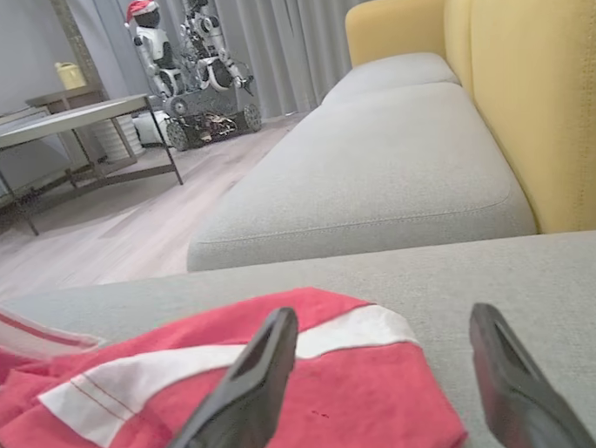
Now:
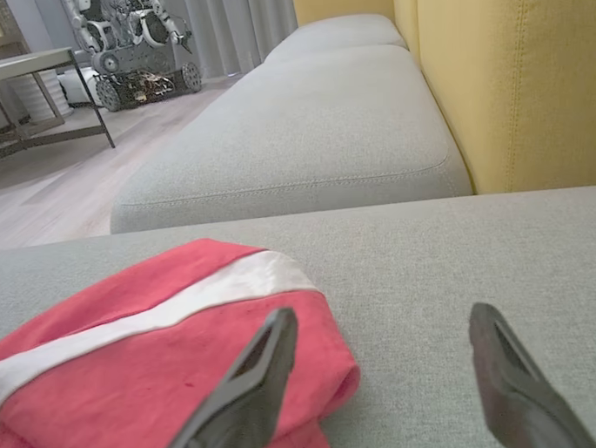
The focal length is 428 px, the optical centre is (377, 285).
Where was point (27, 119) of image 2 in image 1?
[104, 159]
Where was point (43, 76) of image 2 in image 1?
[120, 120]
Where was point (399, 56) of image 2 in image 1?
[454, 93]
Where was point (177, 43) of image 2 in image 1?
[239, 86]
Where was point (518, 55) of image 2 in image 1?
[586, 95]
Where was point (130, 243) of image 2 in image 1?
[212, 283]
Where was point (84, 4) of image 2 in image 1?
[158, 54]
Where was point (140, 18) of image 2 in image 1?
[207, 65]
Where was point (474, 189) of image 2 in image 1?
[539, 226]
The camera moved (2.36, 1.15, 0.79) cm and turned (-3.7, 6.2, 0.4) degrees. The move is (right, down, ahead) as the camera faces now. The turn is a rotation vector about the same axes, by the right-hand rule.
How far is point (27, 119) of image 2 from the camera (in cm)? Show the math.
Match in image 1: (104, 159)
Lens distortion: too large to triangulate
Depth by eye ~ 270.1 cm
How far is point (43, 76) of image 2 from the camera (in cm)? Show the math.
Match in image 1: (120, 120)
Lens distortion: too large to triangulate
Depth by eye ~ 273.4 cm
